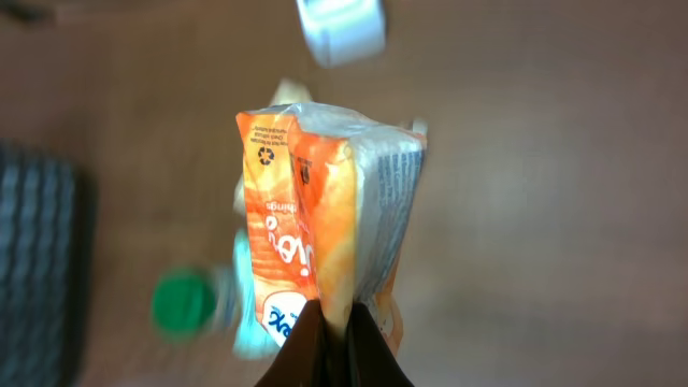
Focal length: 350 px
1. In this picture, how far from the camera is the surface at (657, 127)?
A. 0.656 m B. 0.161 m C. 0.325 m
C
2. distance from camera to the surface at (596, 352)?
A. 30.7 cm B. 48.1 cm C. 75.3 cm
A
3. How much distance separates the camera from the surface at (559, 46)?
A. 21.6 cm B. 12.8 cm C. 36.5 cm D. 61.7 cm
C
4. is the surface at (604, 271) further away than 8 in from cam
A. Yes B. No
A
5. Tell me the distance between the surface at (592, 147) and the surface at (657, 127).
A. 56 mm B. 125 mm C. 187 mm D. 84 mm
A
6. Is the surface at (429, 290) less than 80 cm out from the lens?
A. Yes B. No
A
